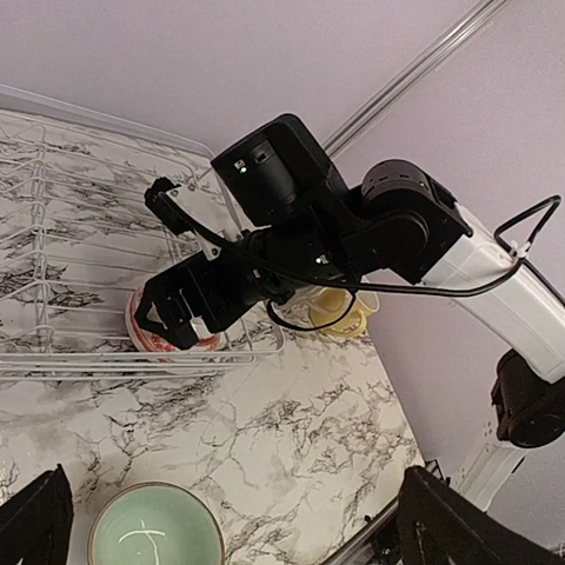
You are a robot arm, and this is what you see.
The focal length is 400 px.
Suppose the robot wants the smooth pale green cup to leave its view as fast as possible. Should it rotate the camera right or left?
Right
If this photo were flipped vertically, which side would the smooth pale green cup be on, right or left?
Left
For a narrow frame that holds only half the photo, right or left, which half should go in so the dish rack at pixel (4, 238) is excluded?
Right
